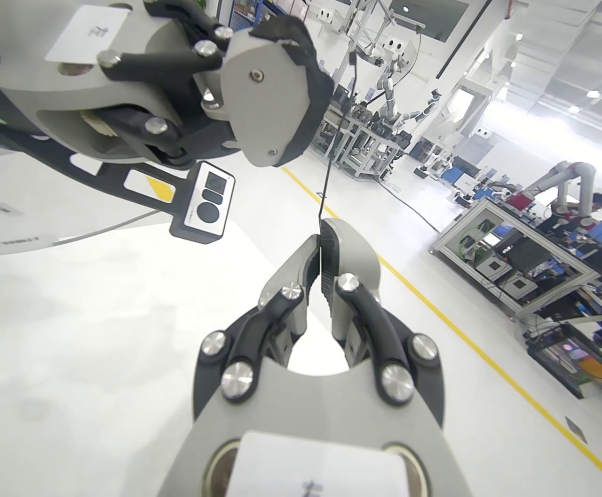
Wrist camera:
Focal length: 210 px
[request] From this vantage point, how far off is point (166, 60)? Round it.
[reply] Roughly 8 cm from the viewpoint.
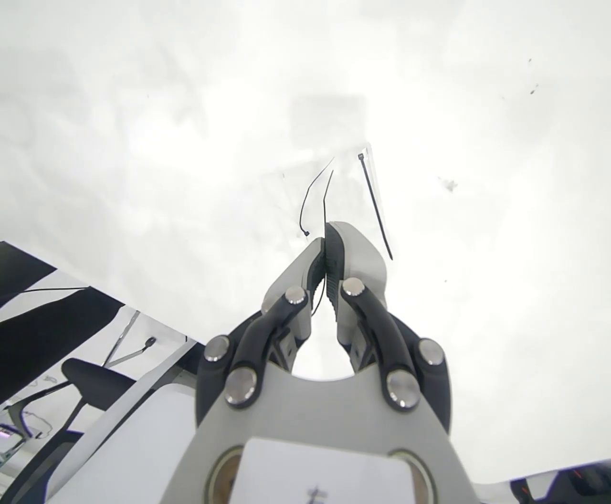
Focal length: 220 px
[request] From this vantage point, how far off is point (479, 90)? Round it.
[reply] Roughly 16 cm from the viewpoint.
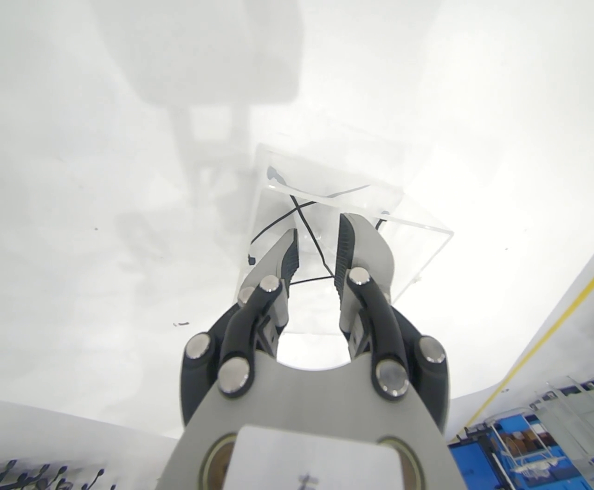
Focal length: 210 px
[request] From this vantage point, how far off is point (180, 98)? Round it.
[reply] Roughly 9 cm from the viewpoint.
